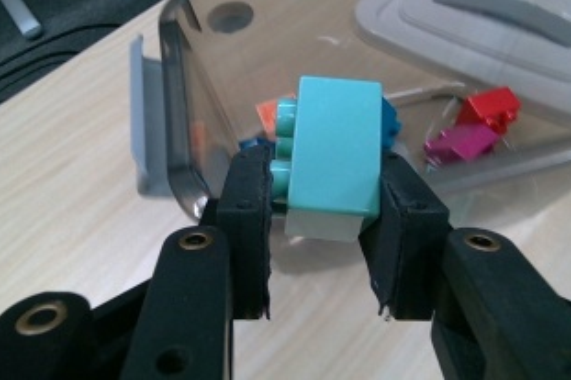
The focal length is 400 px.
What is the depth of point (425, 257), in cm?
7.6
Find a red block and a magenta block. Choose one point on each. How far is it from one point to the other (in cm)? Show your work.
Red block: at (487, 109), depth ≈ 27.4 cm
Magenta block: at (456, 140), depth ≈ 26.4 cm
Gap across the image ≈ 3.4 cm
Depth gap = 27.4 - 26.4 = 1.0 cm
Straight-line distance = √(gap across the image² + depth gap²) = √(3.4² + 1.0²) = 3.5 cm
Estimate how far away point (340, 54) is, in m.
0.361
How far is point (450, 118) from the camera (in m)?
0.312
